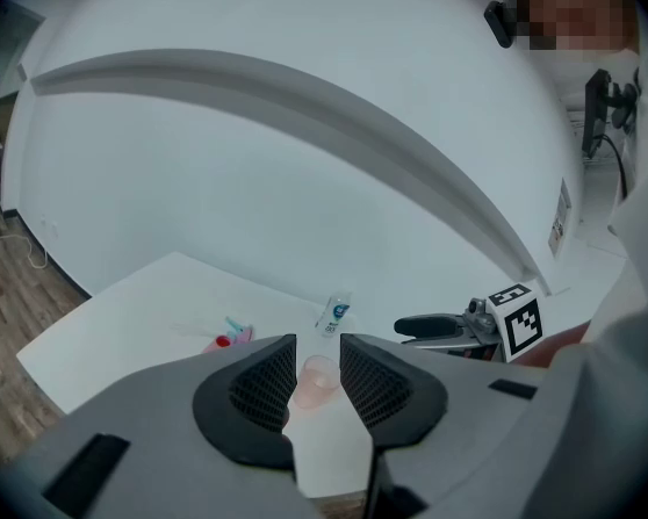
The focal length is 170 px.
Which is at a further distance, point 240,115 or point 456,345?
point 240,115

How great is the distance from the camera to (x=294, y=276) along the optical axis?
71.9 centimetres

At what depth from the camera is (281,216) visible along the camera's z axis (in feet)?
2.100

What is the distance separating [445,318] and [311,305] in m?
0.527

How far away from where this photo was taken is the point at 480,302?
199 millimetres

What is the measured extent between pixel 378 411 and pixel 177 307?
1.670ft

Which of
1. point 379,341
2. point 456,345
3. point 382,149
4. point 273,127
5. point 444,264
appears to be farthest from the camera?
point 444,264

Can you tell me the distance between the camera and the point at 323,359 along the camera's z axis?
0.333 meters

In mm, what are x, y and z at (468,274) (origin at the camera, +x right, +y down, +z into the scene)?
(831, 95, 849)

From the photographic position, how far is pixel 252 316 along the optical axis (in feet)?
1.623

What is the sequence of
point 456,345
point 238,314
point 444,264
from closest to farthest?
point 456,345
point 238,314
point 444,264

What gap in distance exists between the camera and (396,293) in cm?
80.9

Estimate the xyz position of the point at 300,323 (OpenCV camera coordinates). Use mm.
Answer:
(-79, 213, 566)

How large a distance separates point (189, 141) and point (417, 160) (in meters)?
0.930

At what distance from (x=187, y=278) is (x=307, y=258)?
43.9 cm

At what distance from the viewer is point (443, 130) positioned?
0.460m

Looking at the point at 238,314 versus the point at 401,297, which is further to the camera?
the point at 401,297

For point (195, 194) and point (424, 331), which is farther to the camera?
point (195, 194)

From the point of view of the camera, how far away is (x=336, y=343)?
550 millimetres

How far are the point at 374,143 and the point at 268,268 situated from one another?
0.658 metres

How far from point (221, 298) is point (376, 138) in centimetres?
80.3

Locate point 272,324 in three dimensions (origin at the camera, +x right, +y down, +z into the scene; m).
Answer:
(-0.154, 0.197, 0.502)

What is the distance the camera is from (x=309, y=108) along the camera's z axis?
52.9 cm
